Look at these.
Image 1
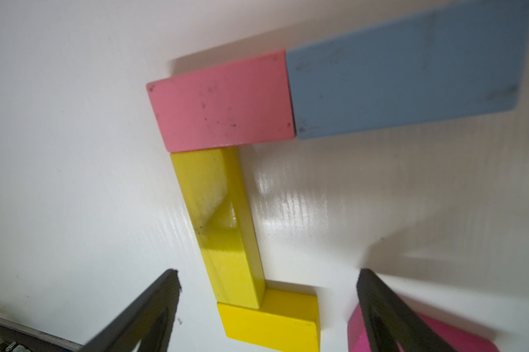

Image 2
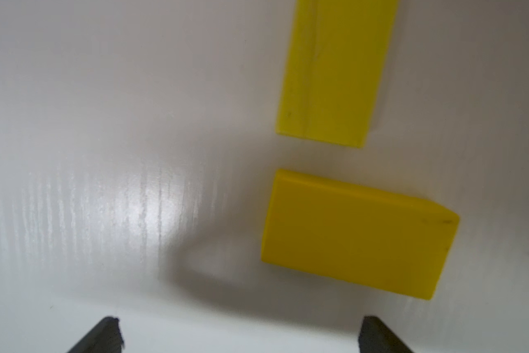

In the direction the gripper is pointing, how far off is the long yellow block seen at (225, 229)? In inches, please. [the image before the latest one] 0.6
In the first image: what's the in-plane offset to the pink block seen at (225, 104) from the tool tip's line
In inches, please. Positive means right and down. (-0.6, -2.9)
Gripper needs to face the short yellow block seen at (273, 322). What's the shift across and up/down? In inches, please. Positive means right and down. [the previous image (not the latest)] (0.2, 1.4)
